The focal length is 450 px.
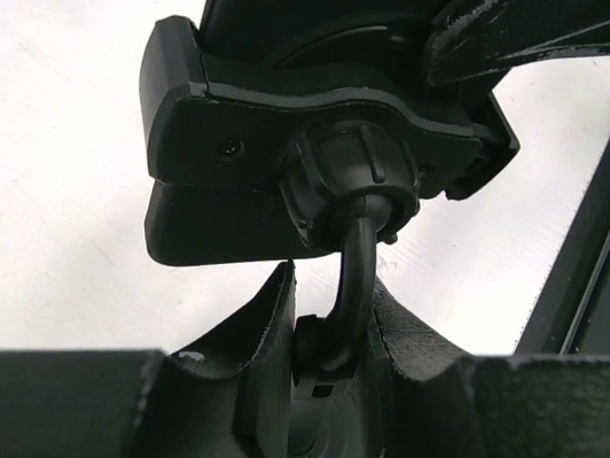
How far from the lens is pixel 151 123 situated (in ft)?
0.298

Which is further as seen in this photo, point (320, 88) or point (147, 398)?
point (320, 88)

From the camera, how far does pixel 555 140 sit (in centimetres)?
35.4

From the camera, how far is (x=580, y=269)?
12.61 inches

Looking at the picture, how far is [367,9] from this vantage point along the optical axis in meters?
0.085

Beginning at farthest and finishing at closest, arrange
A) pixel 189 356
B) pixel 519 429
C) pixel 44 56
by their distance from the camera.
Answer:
pixel 44 56, pixel 189 356, pixel 519 429

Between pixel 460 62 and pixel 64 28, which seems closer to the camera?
pixel 460 62

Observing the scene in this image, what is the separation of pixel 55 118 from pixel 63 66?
4.8 centimetres

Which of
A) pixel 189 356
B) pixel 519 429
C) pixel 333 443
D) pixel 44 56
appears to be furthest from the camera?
pixel 44 56

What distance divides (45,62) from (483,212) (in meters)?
0.356

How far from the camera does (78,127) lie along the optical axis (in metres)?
0.338

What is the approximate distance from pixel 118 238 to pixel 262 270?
10.0 cm

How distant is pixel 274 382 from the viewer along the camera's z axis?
0.308ft

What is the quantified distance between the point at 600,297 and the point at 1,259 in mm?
413

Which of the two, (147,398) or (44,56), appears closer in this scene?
(147,398)

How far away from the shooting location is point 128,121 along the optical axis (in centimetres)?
34.1

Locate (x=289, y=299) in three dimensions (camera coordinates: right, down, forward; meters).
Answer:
(-0.004, 0.019, 0.126)

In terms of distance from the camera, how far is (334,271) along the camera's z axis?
1.023 ft

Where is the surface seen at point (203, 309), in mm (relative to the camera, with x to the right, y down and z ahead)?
(-66, 52, 298)

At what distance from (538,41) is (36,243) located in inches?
12.57

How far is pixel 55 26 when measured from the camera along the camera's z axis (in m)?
0.367

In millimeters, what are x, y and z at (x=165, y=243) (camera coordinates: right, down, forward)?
(-39, 4, 130)
